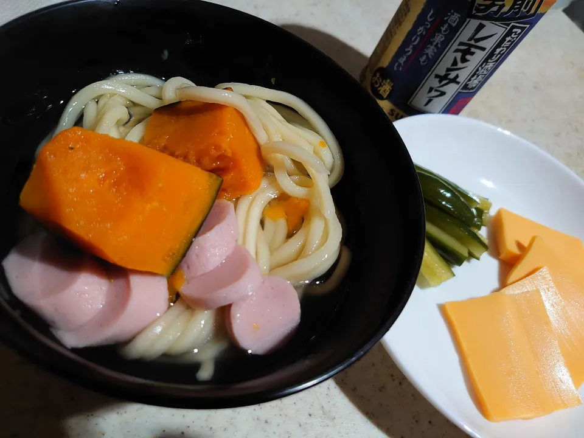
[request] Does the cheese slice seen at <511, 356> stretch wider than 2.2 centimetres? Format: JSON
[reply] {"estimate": true}
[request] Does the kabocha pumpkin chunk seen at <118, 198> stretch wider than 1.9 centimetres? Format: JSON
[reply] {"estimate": true}
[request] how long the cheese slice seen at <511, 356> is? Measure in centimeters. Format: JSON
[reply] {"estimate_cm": 7.0}
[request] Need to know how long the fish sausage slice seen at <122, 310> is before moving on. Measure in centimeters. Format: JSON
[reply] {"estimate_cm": 4.6}
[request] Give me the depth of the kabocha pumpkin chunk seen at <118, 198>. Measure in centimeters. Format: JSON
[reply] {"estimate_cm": 21.6}
